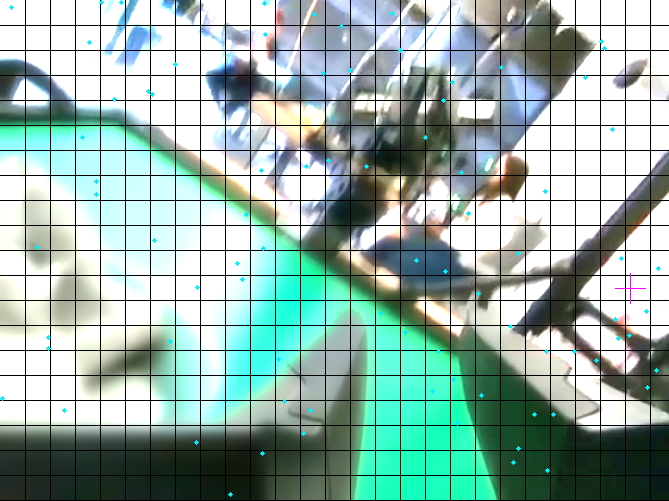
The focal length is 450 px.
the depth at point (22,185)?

17.7 cm

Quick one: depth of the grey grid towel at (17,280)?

15.5 cm

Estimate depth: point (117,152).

65.0 cm

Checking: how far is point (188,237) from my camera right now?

56.2 cm

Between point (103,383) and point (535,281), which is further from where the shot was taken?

point (535,281)

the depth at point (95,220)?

47.1 cm

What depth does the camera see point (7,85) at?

59.3 cm

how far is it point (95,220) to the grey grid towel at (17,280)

34.6 cm

